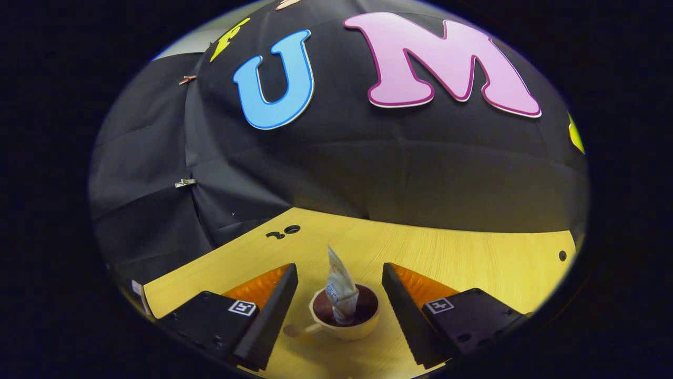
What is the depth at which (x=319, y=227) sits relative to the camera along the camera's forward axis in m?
0.49

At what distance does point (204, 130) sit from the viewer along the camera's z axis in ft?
1.47

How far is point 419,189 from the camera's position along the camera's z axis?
1.153ft

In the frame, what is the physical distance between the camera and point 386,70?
0.702 feet

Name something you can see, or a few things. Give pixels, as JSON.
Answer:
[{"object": "toothpaste", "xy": [340, 287]}]

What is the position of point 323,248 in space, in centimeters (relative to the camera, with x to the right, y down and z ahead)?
(-3.3, 14.8, 39.8)

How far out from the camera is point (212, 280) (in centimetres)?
29.1

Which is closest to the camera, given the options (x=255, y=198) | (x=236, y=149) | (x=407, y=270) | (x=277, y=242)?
(x=407, y=270)

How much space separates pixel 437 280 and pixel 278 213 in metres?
0.60

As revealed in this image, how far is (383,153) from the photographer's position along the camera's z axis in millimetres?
336

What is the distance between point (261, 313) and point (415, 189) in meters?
0.37

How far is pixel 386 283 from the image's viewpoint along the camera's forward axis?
12.6cm

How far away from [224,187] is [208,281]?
441mm

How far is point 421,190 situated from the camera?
0.35m

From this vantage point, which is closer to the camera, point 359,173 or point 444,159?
point 444,159

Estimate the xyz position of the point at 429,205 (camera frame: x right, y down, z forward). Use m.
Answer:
(0.220, 0.029, 0.363)

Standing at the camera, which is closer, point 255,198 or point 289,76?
point 289,76

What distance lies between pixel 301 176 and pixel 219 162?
37.6cm
